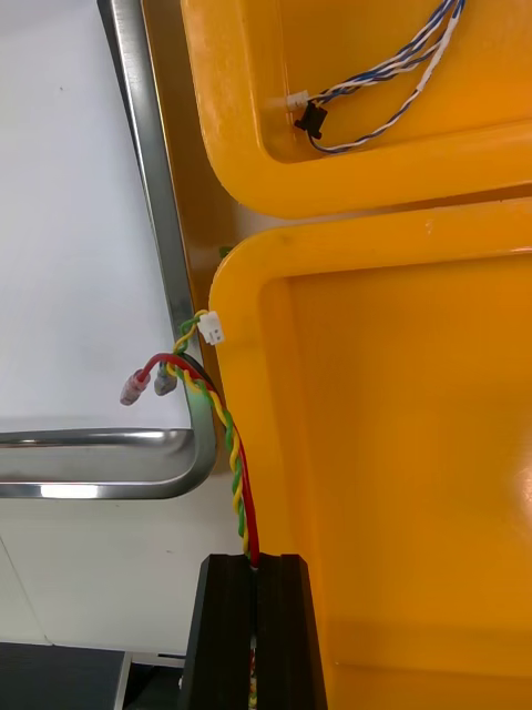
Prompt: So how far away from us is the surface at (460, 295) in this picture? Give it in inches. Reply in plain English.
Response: The estimated depth of the surface at (460, 295) from the camera is 7.5 inches.

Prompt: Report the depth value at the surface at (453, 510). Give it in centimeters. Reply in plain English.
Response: Seen from the camera, the surface at (453, 510) lies at a depth of 23.0 centimeters.

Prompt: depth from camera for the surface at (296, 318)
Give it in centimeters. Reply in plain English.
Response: Measured from the camera, the surface at (296, 318) is 20.7 centimeters away.

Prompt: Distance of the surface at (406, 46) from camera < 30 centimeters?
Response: Yes.

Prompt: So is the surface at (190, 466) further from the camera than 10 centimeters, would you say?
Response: Yes.

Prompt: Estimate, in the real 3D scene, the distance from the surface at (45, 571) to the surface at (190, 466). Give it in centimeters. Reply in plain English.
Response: The distance of the surface at (45, 571) from the surface at (190, 466) is about 17.9 centimeters.

